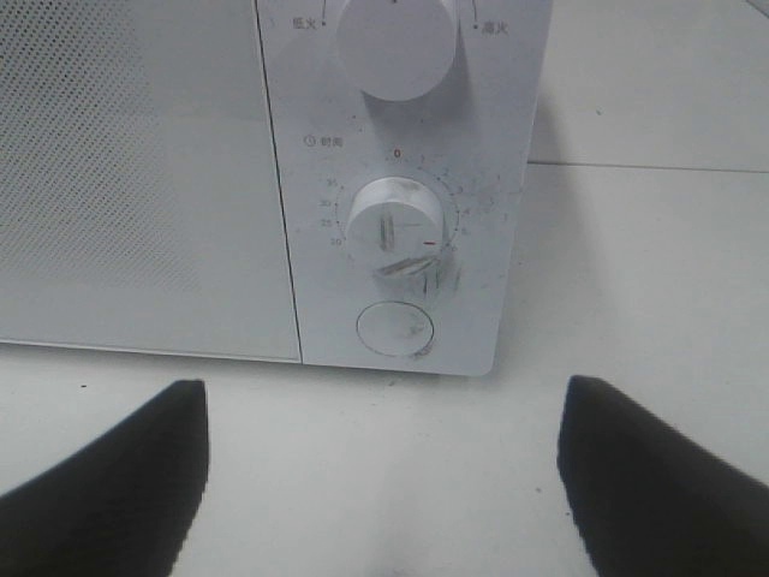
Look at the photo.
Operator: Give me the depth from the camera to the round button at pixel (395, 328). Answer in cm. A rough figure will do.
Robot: 28 centimetres
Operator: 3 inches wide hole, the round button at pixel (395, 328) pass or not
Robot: Yep
